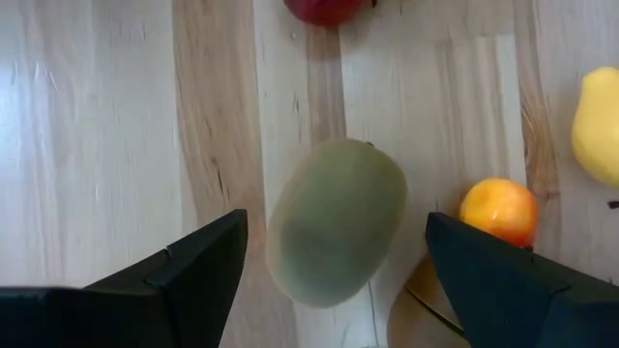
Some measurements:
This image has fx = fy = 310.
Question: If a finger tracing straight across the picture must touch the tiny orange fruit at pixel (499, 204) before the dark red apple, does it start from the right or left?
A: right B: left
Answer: A

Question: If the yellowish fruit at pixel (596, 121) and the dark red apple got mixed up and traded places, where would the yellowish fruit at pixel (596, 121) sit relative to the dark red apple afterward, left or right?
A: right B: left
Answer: B

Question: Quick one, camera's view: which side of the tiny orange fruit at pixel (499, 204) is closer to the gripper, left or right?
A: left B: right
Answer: A

